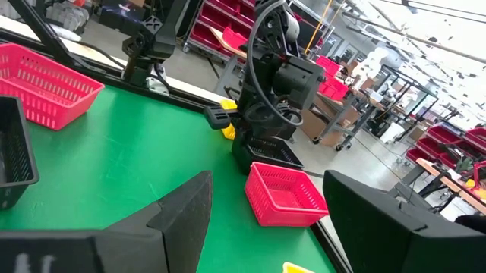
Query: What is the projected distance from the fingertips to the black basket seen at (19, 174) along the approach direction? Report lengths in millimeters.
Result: Projected onto the approach axis, the distance from the fingertips to the black basket seen at (19, 174) comes to 131 millimetres.
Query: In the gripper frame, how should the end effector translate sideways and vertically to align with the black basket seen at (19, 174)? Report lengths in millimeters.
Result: In the tool frame, pointing the fingers straight at the black basket seen at (19, 174) calls for a shift of 249 millimetres left and 71 millimetres down.
